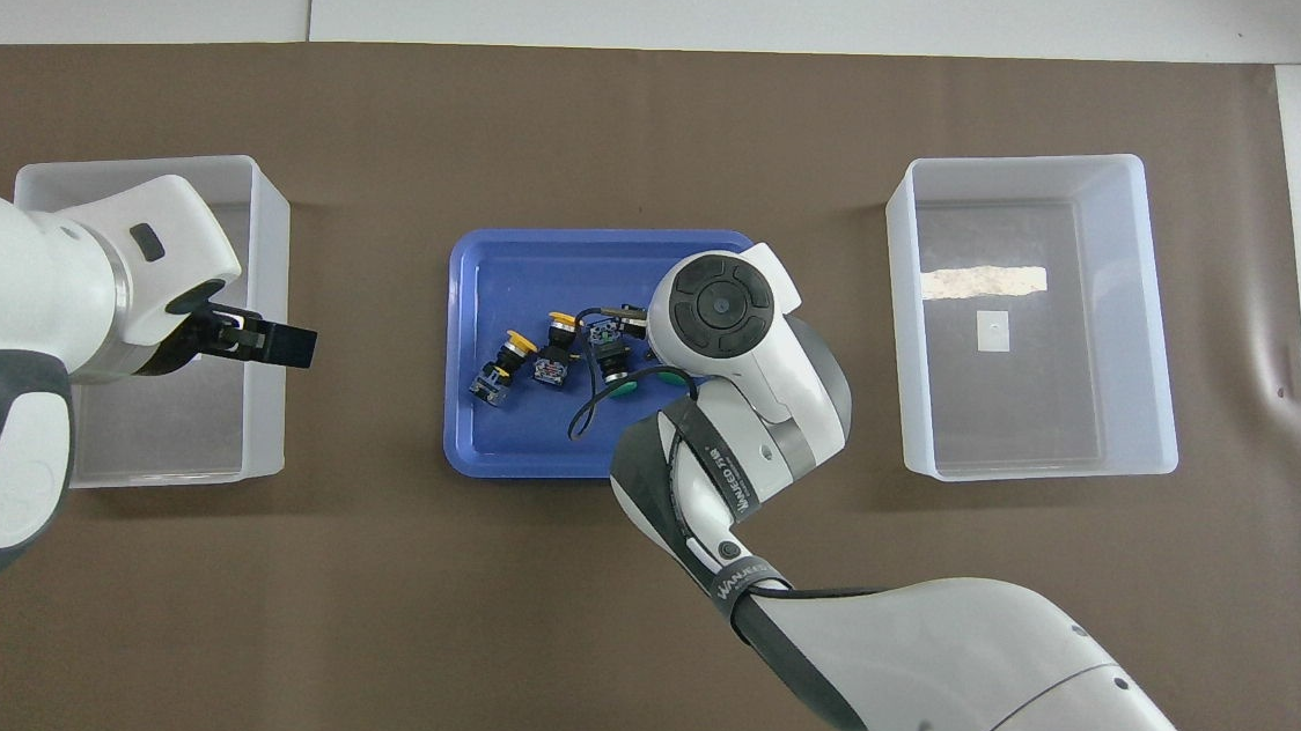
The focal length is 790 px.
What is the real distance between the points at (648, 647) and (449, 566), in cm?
22.9
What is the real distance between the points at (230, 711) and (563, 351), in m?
0.51
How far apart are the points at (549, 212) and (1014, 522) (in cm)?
61.5
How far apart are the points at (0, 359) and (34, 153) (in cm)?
74.9
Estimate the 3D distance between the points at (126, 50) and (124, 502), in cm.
52.4
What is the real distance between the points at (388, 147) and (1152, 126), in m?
0.89
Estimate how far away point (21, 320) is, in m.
0.35
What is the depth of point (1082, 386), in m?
0.88
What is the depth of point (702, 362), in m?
0.53
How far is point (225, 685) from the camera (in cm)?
82.1
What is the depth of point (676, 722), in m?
0.83
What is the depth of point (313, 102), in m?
0.92
